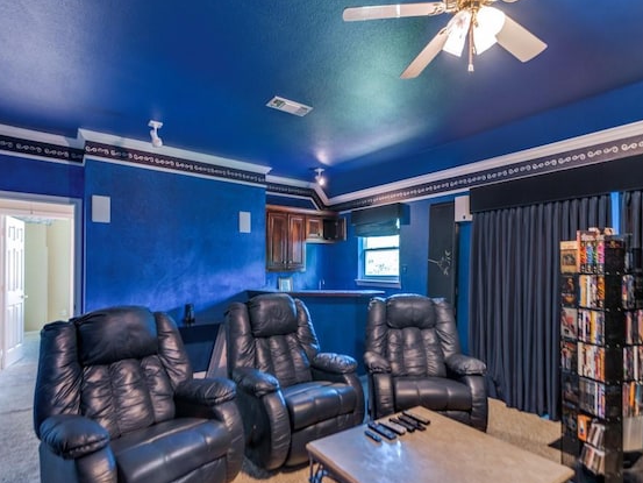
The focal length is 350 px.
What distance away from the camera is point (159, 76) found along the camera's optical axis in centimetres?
274

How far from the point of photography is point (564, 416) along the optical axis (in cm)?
233

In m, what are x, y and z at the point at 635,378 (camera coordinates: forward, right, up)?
(2.16, 2.00, -0.88)

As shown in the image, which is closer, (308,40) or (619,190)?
(308,40)

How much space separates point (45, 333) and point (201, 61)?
6.72ft

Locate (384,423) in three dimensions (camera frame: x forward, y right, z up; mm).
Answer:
(2141, 396, -1142)

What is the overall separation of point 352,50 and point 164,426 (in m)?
2.68

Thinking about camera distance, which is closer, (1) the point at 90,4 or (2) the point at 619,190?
(1) the point at 90,4

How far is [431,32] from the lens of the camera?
221 centimetres

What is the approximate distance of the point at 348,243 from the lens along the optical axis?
5936mm

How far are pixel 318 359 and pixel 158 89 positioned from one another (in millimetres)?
2600

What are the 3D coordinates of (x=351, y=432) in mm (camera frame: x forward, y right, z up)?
(2023, 181, -1135)

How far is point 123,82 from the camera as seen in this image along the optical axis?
9.26 feet

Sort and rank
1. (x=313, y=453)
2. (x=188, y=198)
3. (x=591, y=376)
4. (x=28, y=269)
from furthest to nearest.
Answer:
(x=28, y=269) > (x=188, y=198) > (x=591, y=376) > (x=313, y=453)

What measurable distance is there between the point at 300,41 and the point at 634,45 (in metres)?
2.16

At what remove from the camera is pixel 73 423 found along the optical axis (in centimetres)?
168

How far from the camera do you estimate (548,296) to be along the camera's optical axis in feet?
10.7

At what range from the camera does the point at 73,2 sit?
199cm

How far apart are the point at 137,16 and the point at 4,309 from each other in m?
4.80

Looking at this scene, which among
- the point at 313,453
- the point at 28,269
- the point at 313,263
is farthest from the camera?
the point at 28,269

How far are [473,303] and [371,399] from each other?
184cm

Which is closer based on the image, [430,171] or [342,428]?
[342,428]

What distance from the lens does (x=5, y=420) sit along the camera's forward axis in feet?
10.6
